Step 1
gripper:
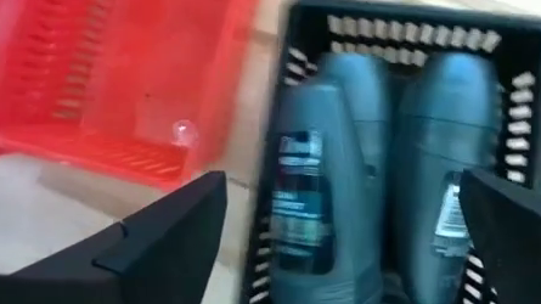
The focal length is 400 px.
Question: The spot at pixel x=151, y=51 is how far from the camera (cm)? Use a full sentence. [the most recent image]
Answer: The camera's distance to the spot at pixel x=151, y=51 comes out to 24.3 centimetres.

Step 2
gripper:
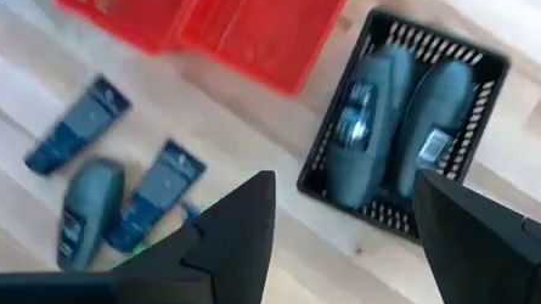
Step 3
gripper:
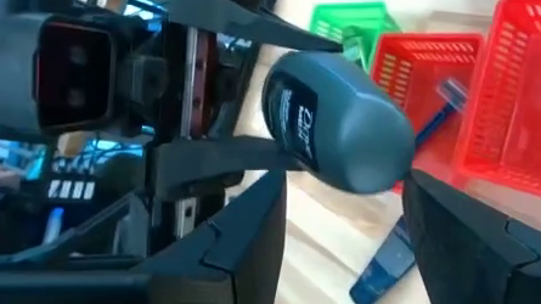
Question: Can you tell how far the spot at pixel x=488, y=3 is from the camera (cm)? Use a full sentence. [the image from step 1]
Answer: From the lens, the spot at pixel x=488, y=3 is about 19.9 centimetres away.

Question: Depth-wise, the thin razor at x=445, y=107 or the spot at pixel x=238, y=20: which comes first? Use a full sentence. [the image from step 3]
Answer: Of the spot at pixel x=238, y=20 and the thin razor at x=445, y=107, the one nearer the lens is the spot at pixel x=238, y=20.

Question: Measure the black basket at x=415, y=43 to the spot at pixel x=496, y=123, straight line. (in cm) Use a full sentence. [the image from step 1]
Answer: The vector from the black basket at x=415, y=43 to the spot at pixel x=496, y=123 has a length of 5.0 centimetres.

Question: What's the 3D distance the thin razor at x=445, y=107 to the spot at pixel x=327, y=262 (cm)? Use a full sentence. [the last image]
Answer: The Euclidean distance from the thin razor at x=445, y=107 to the spot at pixel x=327, y=262 measures 23.3 centimetres.

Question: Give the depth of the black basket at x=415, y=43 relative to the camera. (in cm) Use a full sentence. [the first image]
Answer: The scene depth at the black basket at x=415, y=43 is 17.3 centimetres.

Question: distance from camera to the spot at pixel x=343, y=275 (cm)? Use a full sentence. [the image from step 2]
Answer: From where the picture was taken, the spot at pixel x=343, y=275 is about 34.8 centimetres away.

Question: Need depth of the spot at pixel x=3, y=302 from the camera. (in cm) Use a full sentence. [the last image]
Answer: The spot at pixel x=3, y=302 has a depth from the camera of 3.9 centimetres.

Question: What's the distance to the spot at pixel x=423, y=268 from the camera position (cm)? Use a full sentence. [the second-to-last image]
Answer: From where the picture was taken, the spot at pixel x=423, y=268 is about 33.3 centimetres away.

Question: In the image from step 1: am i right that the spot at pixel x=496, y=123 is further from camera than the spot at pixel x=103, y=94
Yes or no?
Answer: No.

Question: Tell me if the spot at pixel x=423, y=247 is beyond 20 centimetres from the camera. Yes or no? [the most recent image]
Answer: No.

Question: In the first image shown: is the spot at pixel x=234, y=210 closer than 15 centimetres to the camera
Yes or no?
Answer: No.

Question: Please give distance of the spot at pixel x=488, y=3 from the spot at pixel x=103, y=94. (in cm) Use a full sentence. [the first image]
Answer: Taking depth into account, the spot at pixel x=488, y=3 and the spot at pixel x=103, y=94 are 22.7 centimetres apart.

